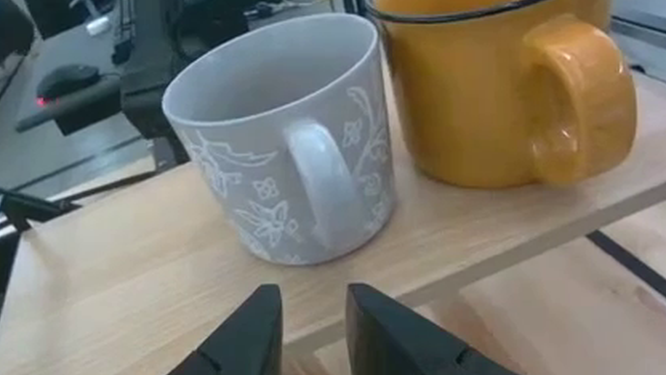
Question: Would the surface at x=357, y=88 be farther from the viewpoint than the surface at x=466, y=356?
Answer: Yes

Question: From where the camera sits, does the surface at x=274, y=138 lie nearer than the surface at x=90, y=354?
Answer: Yes

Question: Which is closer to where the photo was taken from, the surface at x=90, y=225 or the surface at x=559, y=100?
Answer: The surface at x=559, y=100

